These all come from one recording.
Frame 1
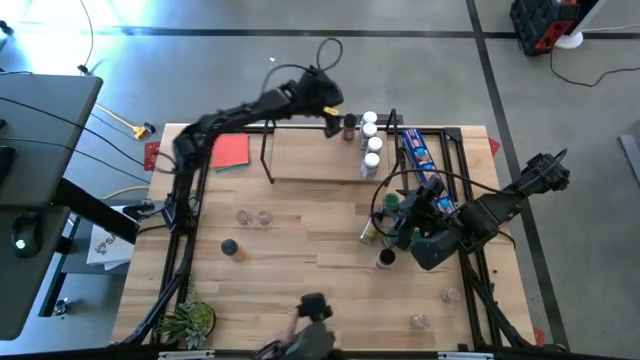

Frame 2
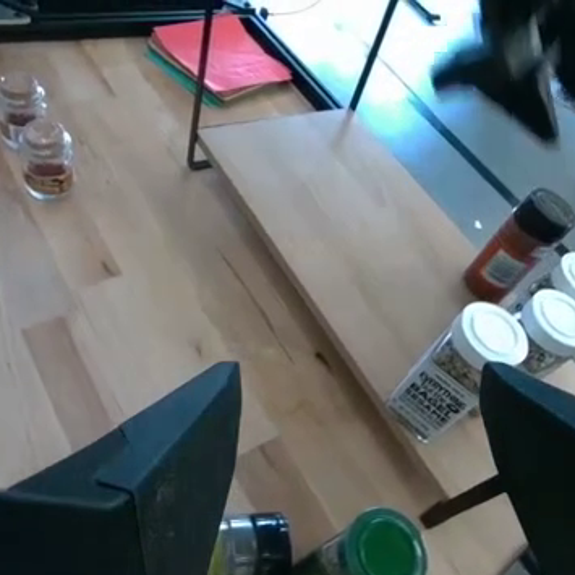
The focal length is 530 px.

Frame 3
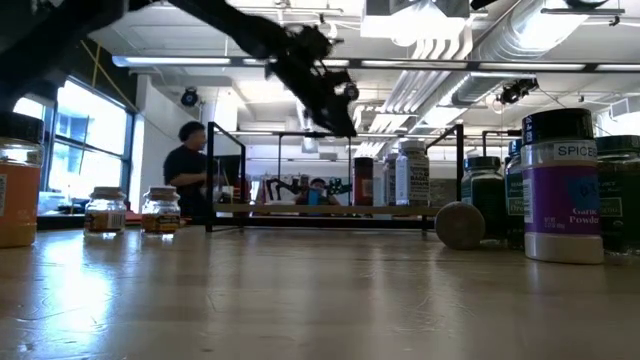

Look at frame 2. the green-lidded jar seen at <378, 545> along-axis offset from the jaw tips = 10.6 cm
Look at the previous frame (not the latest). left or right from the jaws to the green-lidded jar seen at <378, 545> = right
